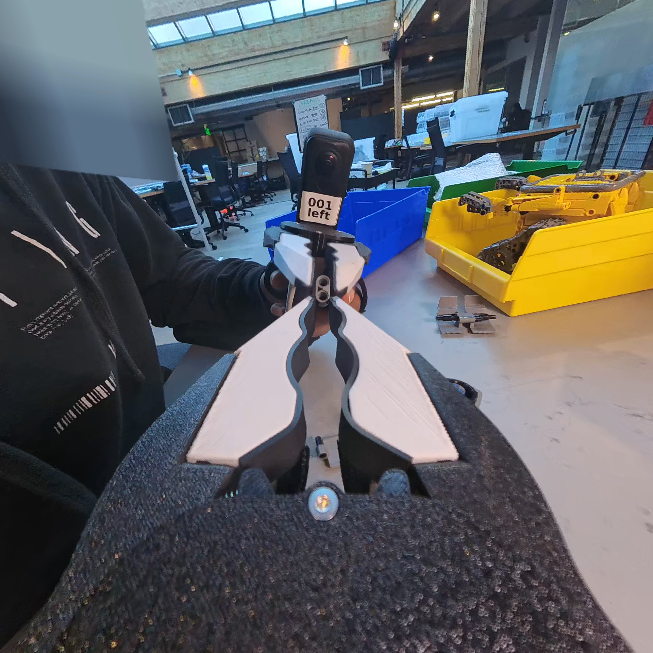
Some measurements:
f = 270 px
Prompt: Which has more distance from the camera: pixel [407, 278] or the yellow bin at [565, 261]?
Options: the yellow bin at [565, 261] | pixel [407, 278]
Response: pixel [407, 278]

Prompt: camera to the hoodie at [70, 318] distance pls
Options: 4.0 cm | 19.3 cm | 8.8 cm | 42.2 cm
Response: 19.3 cm

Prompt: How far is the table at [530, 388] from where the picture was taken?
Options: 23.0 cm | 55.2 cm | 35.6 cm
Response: 23.0 cm

